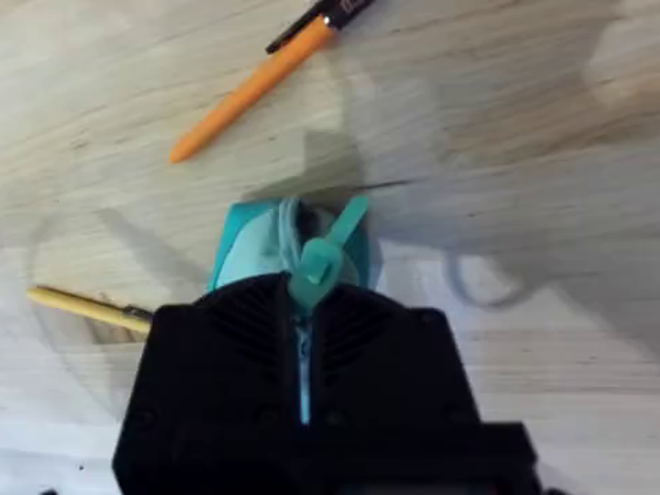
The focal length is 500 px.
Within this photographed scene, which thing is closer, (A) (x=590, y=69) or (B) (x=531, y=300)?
(A) (x=590, y=69)

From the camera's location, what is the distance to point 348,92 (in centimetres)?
22.6

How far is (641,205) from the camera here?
8.60 inches

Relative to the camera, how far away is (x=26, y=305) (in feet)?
1.247

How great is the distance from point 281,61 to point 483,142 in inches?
3.72

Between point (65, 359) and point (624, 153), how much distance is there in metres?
0.408

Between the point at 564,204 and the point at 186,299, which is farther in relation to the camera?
the point at 186,299

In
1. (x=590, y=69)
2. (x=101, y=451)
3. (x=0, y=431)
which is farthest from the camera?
(x=0, y=431)

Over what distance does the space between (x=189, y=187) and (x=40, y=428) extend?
0.355 m

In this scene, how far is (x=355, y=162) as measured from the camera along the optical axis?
242 millimetres

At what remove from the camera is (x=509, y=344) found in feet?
0.896

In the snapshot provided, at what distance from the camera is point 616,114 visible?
0.202 metres

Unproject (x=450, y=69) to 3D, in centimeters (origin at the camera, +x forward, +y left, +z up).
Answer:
(20.9, -4.9, 7.3)

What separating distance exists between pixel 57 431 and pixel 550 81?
1.641 ft

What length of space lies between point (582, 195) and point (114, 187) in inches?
9.69

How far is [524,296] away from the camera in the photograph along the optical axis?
0.256m

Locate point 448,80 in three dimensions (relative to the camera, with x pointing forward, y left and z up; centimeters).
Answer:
(21.2, -4.9, 7.0)

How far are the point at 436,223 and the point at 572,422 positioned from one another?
0.468 ft

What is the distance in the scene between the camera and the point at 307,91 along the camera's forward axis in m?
0.230

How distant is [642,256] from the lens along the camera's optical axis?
0.753 ft

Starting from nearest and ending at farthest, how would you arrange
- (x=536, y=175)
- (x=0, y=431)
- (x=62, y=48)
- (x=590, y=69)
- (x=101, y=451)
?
(x=590, y=69) < (x=536, y=175) < (x=62, y=48) < (x=101, y=451) < (x=0, y=431)

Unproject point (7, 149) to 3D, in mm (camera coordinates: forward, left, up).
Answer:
(300, 201, 61)

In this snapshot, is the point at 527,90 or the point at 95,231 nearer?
the point at 527,90
